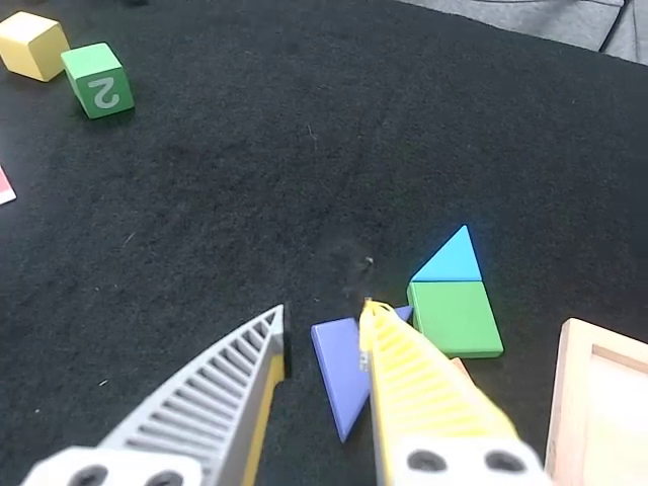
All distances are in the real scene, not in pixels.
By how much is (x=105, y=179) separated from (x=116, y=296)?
0.237ft

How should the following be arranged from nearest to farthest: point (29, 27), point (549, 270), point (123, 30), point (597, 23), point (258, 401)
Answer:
1. point (258, 401)
2. point (549, 270)
3. point (29, 27)
4. point (123, 30)
5. point (597, 23)

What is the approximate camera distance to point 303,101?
0.29 metres

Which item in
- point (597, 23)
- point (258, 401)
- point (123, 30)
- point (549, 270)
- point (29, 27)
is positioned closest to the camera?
point (258, 401)

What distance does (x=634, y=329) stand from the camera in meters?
0.21

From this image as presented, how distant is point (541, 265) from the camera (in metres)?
0.23

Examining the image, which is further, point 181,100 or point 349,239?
point 181,100

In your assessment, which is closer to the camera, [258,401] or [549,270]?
[258,401]

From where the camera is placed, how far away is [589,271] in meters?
0.23

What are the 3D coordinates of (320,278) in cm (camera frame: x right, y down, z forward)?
(0.3, 1.9, 21.5)

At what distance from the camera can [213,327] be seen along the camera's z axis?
19.7 cm

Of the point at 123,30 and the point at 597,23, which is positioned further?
the point at 597,23

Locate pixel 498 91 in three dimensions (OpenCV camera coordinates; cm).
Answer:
(12.4, -9.7, 30.9)

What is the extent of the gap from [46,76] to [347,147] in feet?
0.62

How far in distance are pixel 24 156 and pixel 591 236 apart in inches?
11.91

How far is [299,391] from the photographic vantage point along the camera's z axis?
0.18 metres

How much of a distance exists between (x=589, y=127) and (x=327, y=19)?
20.0cm

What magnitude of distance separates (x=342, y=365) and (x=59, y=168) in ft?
0.59

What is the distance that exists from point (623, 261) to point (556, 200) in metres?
0.04

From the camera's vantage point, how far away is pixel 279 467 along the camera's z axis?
0.17 m

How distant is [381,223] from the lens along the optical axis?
23.6cm

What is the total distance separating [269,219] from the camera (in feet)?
0.77

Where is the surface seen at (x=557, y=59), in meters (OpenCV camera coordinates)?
(0.179, -0.130, 0.338)
